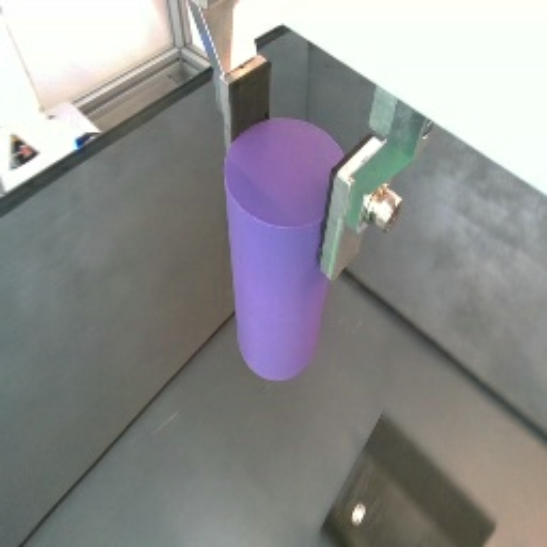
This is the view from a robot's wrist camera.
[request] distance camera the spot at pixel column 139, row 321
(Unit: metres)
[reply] 0.387m.
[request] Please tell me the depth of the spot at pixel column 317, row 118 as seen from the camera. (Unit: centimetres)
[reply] 52.5cm.
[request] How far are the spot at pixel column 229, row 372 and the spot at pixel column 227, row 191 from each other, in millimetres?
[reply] 307mm.
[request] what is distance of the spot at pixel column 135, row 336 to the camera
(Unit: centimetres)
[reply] 38.5cm.
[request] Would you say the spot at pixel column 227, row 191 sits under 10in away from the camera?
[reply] Yes.
